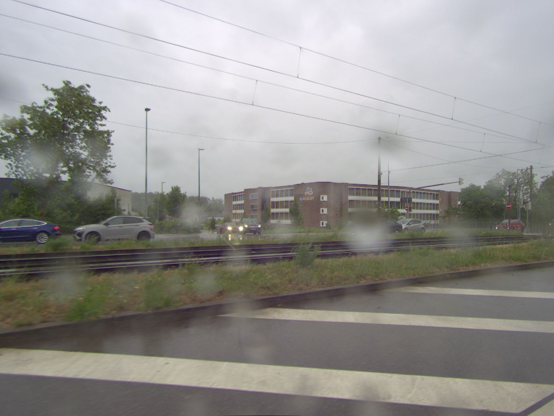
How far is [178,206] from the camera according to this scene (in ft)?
137

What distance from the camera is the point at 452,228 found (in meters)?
25.0

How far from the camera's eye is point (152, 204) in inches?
2270

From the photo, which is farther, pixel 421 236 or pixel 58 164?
pixel 58 164

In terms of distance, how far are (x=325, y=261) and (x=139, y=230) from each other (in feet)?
45.3

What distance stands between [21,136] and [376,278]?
1063 inches

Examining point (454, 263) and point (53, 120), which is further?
point (53, 120)

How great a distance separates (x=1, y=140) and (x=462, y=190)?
6621 centimetres

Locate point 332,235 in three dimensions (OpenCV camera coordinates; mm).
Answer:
(2982, 1449, 18507)

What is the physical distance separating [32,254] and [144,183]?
18340mm

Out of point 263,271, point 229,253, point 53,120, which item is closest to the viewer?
point 263,271

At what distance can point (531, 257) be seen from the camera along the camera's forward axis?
10.8 meters

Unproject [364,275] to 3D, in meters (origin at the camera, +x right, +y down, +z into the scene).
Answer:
(1.83, 1.36, 7.19)

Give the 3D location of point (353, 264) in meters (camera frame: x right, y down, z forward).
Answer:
(1.82, 1.29, 8.16)

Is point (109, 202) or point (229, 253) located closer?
point (229, 253)

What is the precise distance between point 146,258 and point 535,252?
1245cm

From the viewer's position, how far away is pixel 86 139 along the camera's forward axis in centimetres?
2427

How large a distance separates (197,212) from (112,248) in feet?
81.2

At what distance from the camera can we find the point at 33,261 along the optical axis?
10034 millimetres

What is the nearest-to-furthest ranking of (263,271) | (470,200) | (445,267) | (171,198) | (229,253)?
(263,271) → (445,267) → (229,253) → (171,198) → (470,200)

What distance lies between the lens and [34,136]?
73.9 ft

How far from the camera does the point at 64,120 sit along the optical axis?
25.0 meters

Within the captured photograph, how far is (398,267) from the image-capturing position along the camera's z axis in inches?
322
